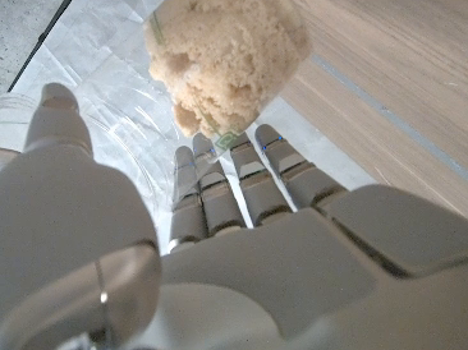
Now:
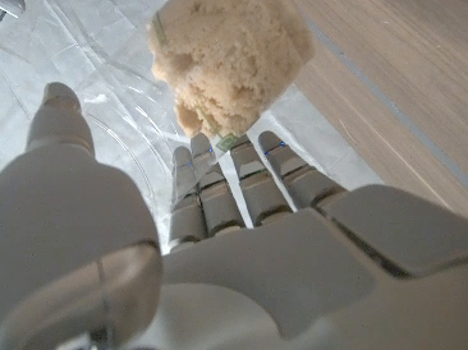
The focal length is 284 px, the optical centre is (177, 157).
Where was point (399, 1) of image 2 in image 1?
out of view
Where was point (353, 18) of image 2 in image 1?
[403, 77]
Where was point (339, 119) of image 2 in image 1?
[374, 167]
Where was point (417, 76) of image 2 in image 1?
out of view
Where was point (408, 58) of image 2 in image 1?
out of view
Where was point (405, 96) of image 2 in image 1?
out of view
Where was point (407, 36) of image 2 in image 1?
out of view
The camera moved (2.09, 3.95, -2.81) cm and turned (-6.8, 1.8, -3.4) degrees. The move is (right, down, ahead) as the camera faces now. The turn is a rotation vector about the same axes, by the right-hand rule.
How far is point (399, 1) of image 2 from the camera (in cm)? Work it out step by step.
Same point in image 1: out of view, so can't triangulate
Depth ~ 19.8 cm
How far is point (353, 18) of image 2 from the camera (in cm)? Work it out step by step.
Same point in image 1: (403, 77)
Lens distortion: small, but non-square pixels can throw off triangulation
Depth ~ 25.7 cm
